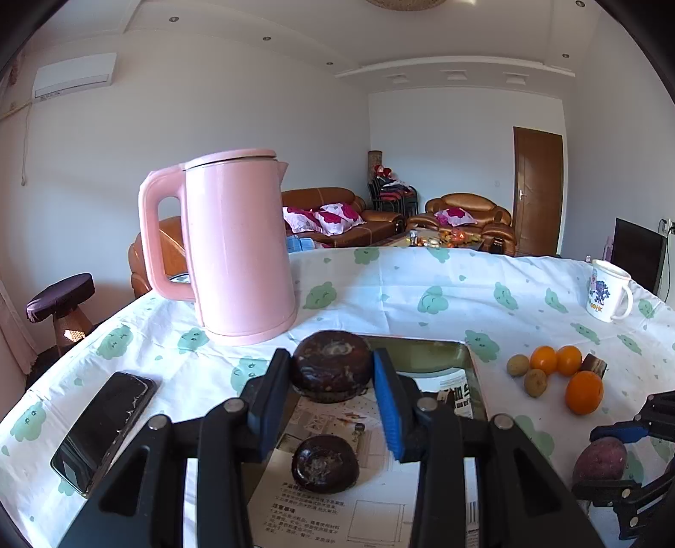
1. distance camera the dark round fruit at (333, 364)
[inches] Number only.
4.2
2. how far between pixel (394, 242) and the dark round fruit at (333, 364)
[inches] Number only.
80.7
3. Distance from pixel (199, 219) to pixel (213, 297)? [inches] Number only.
3.7
